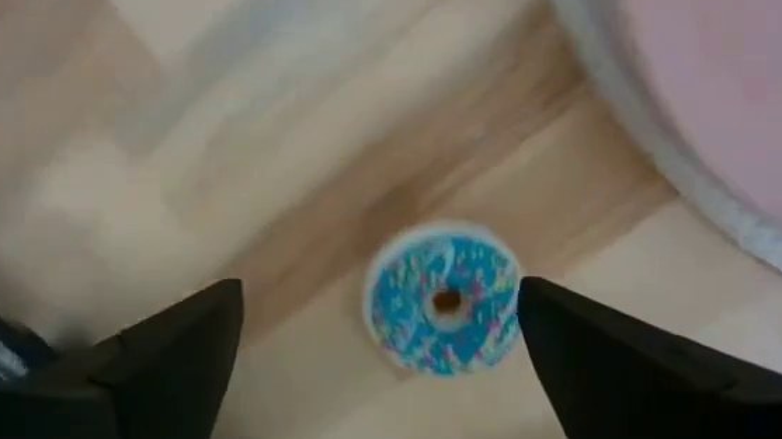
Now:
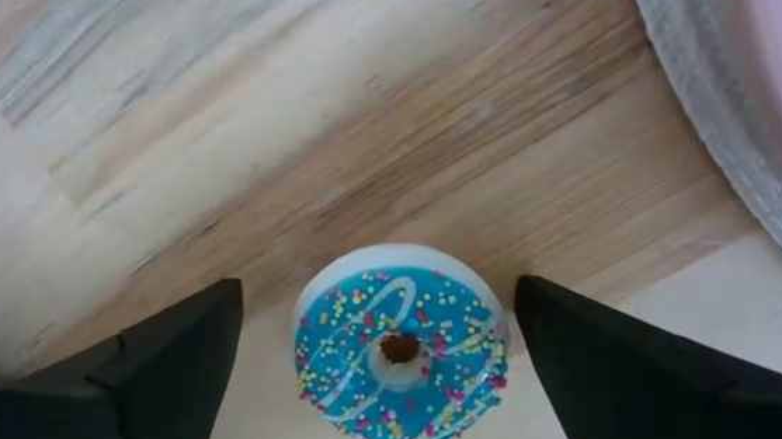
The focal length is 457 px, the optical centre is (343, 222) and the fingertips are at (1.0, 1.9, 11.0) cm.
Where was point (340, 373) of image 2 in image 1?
[409, 323]
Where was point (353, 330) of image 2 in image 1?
[414, 288]
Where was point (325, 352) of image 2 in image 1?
[395, 308]
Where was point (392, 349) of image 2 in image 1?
[441, 302]
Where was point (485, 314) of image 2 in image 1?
[505, 262]
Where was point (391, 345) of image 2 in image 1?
[440, 299]
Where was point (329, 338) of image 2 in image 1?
[397, 297]
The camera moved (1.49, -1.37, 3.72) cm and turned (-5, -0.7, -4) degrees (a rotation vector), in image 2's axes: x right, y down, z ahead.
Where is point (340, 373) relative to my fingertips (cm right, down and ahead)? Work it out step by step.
Match in image 1: (409, 323)
Lens distortion: small
Corrected for the turn = (409, 323) rotated by (5, 0.7, 4) degrees = (408, 286)
Disparity in y = 286 − 373 = -87 px
Pixels from centre = 286 − 222 = 64 px
Depth = (focal length × move down − pixels from centre × move ahead) ÷ disparity = (457 × (-1.37) − 64 × 3.72) ÷ (-87) = (-626.09 − 238.08) ÷ (-87) = -864.17 ÷ (-87) = 9.9 cm
Right of the camera = (x − centre x) × depth ÷ focal length = (340 − 343) × 9.9 ÷ 457 = -0.1 cm
Down from the camera = (y − centre y) × depth ÷ focal length = (373 − 222) × 9.9 ÷ 457 = 3.3 cm
Offset = (right, down, depth) − fingertips = (-0.1, 3.3, 9.9) − (1.0, 1.9, 11.0) = (-1.1, 1.4, -1.1) cm
If I closed now, would that point be between the fingertips? yes
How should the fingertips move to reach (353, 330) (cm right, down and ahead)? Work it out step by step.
Match in image 1: (414, 288)
Lens distortion: small
Corrected for the turn = (414, 288) rotated by (5, 0.7, 4) degrees = (416, 253)
Disparity in y = 253 − 330 = -77 px
Pixels from centre = 253 − 222 = 31 px
Depth = (focal length × move down − pixels from centre × move ahead) ÷ disparity = (457 × (-1.37) − 31 × 3.72) ÷ (-77) = (-626.09 − 115.32) ÷ (-77) = -741.41 ÷ (-77) = 9.6 cm
Right of the camera = (x − centre x) × depth ÷ focal length = (353 − 343) × 9.6 ÷ 457 = 0.2 cm
Down from the camera = (y − centre y) × depth ÷ focal length = (330 − 222) × 9.6 ÷ 457 = 2.3 cm
Offset = (right, down, depth) − fingertips = (0.2, 2.3, 9.6) − (1.0, 1.9, 11.0) = (-0.8, 0.4, -1.4) cm
If I closed now, would that point be between the fingertips? yes
